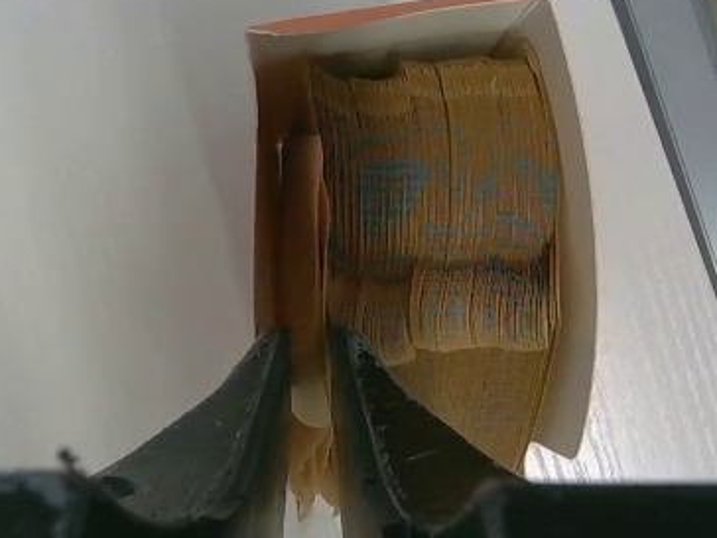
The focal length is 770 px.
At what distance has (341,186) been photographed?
145 millimetres

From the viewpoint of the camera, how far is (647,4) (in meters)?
0.270

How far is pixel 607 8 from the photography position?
0.253m

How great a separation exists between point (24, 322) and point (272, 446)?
0.183 metres

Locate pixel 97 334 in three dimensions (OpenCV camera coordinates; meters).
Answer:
(-0.091, 0.022, 0.263)

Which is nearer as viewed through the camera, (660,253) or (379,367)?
(379,367)

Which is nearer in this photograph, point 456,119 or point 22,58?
point 456,119

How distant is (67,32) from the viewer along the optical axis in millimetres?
261

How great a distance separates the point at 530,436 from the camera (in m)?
0.174

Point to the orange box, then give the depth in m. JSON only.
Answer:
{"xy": [568, 176], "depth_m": 0.144}

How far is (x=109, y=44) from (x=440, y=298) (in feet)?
0.572

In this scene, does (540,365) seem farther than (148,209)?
No

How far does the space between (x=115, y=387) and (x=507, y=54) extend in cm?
18.0

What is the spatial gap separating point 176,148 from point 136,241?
35 millimetres

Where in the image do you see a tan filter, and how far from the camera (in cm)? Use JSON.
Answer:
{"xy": [308, 408], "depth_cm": 15.3}

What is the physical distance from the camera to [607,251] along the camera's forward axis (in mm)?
256

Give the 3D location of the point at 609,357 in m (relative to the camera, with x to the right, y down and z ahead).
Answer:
(0.082, 0.029, 0.257)

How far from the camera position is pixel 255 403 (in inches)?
4.05

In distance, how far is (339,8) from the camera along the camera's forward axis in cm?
25.7
